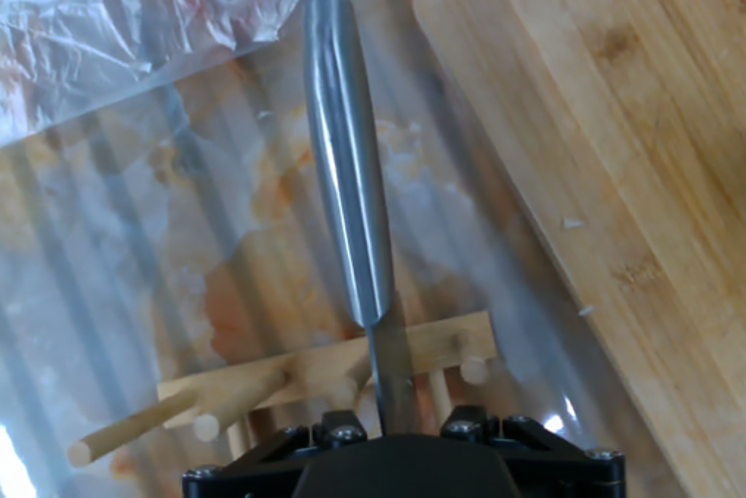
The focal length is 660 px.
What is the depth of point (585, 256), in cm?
29.7
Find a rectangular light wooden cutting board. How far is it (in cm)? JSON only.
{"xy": [620, 66], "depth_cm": 29.6}
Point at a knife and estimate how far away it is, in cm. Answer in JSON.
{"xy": [342, 132], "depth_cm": 22.2}
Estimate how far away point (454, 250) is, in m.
0.316
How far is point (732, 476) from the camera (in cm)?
29.5
